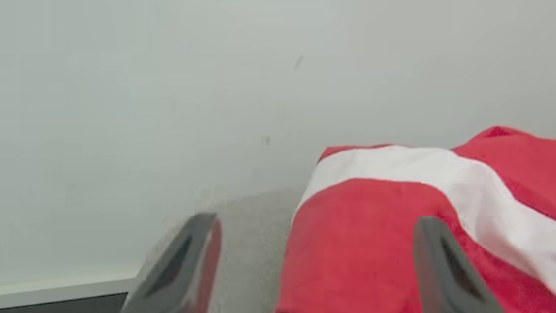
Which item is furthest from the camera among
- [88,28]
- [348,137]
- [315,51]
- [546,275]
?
[348,137]

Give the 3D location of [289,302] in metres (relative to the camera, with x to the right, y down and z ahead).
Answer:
(0.003, 0.047, 0.158)

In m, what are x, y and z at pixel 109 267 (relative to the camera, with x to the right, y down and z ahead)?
(-0.212, 0.140, 0.632)

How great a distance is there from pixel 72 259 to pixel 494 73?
57.1cm

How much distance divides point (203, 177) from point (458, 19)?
1.145 feet

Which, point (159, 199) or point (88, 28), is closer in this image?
point (88, 28)

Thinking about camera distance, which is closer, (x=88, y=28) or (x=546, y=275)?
(x=546, y=275)

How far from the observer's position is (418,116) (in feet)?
2.044

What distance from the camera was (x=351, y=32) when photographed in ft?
1.788

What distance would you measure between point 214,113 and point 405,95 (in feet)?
0.759

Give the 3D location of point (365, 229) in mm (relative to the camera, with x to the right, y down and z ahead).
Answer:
(30, 25, 170)

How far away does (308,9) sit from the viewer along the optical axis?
1.713 ft

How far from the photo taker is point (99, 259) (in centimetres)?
62.3

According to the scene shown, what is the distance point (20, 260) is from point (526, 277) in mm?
583

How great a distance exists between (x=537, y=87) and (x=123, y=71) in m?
0.514

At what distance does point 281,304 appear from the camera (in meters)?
0.160

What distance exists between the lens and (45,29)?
1.568 feet

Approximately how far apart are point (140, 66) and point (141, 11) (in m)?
0.054

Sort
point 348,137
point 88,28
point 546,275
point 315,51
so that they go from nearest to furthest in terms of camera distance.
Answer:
point 546,275, point 88,28, point 315,51, point 348,137

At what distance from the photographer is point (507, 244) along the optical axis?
177mm

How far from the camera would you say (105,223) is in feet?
1.968

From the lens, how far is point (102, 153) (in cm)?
55.4

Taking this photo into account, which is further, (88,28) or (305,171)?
(305,171)
